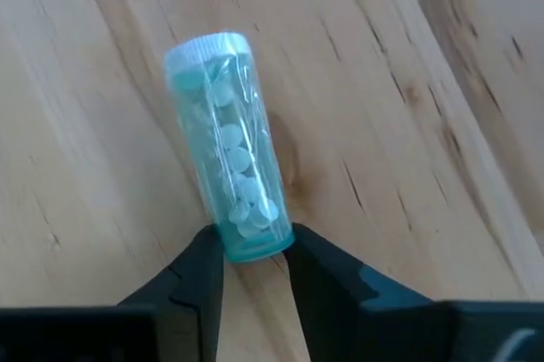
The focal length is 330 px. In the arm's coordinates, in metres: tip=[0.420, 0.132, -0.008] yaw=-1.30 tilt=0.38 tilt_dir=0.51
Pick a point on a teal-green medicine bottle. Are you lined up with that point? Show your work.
Teal-green medicine bottle: pixel (227, 152)
Where the gripper would land: (259, 237)
Gap right in the image ≈ -0.008 m
Gap up in the image ≈ 0.026 m
Image right, in the arm's axes = (cos(yaw), sin(yaw)) = (cos(-1.30), sin(-1.30)) = (0.267, -0.964)
Image up, in the arm's axes = (-sin(yaw), cos(yaw)) = (0.964, 0.267)
Move = gap right * image right + gap up * image up = -0.008 * (0.267, -0.964) + 0.026 * (0.964, 0.267) = (0.023, 0.015) m
Goal = tip + move = (0.420, 0.132) + (0.023, 0.015) = (0.443, 0.147) m
Length of the move = sqrt(0.023^2 + 0.015^2) = 0.027 m
Lined up (within 0.02 m)? 0.027 >= 0.02, so no
